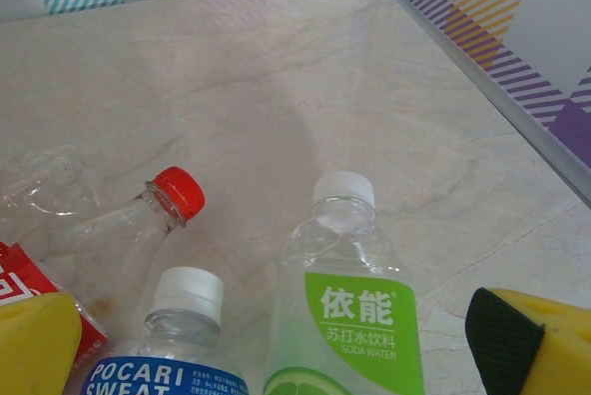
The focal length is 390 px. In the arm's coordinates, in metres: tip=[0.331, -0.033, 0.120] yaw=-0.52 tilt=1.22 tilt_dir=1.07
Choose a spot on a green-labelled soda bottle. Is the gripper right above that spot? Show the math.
Green-labelled soda bottle: at (351, 313)
Spot straight below the gripper: (282, 379)
Offset right in the picture: about 0.026 m
Offset up in the picture: about 0.021 m
Picture right, in the arm's axes = (cos(yaw), sin(yaw)) = (cos(-0.52), sin(-0.52)) = (0.868, -0.497)
Picture up, in the arm's axes = (-sin(yaw), cos(yaw)) = (0.497, 0.868)
Move = offset right * picture right + offset up * picture up = 0.026 * (0.868, -0.497) + 0.021 * (0.497, 0.868) = (0.033, 0.005) m
Goal = tip + move = (0.331, -0.033) + (0.033, 0.005) = (0.364, -0.028) m
Length of the move = sqrt(0.033^2 + 0.005^2) = 0.033 m
Lined up (within 0.02 m)? 0.033 >= 0.02, so no
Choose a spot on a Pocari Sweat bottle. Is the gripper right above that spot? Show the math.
Pocari Sweat bottle: at (178, 343)
Spot straight below the gripper: (282, 379)
Offset right in the picture: about -0.040 m
Offset up in the picture: about 0.015 m
Picture right, in the arm's axes = (cos(yaw), sin(yaw)) = (cos(-0.52), sin(-0.52)) = (0.868, -0.497)
Picture up, in the arm's axes = (-sin(yaw), cos(yaw)) = (0.497, 0.868)
Move = offset right * picture right + offset up * picture up = -0.040 * (0.868, -0.497) + 0.015 * (0.497, 0.868) = (-0.027, 0.033) m
Goal = tip + move = (0.331, -0.033) + (-0.027, 0.033) = (0.304, 0.000) m
Length of the move = sqrt((-0.027)^2 + 0.033^2) = 0.043 m
Lined up (within 0.02 m)? 0.043 >= 0.02, so no
